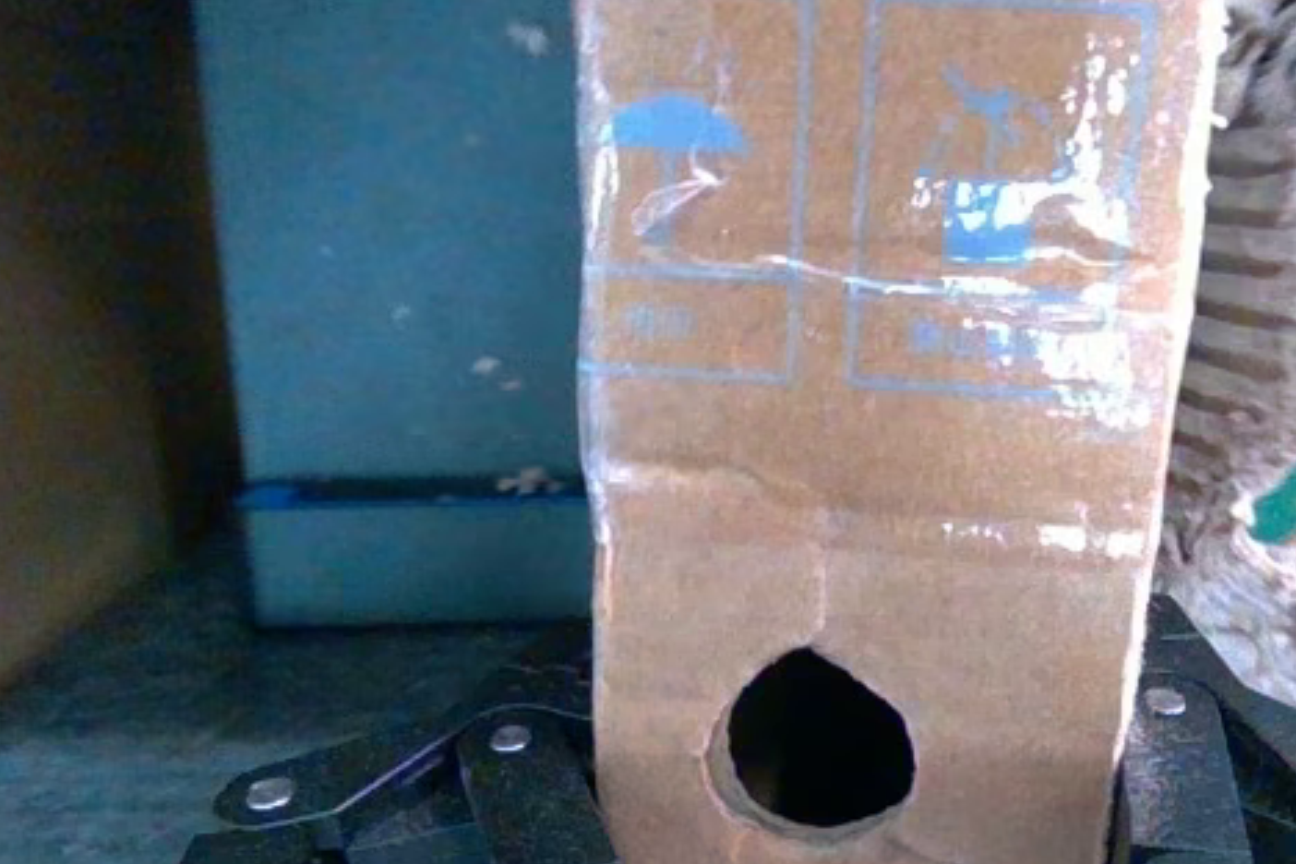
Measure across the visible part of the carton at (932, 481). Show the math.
Real size ≈ 4.9 cm
Edge pixels: (591, 481), (1161, 481)
Size in pixels = 1161 - 591 = 570 px
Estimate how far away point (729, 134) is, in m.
0.096
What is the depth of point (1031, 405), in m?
0.101
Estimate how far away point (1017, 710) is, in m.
0.110
